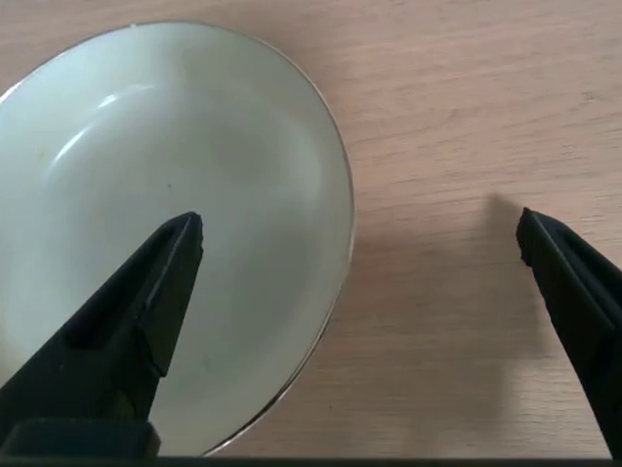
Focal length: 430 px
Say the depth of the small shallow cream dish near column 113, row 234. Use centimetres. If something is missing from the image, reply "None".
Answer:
Approximately 17.0 cm
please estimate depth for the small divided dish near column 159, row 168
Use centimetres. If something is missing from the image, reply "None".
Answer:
None
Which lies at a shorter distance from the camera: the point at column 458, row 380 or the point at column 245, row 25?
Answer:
The point at column 458, row 380
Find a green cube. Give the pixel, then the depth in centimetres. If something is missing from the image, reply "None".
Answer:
None
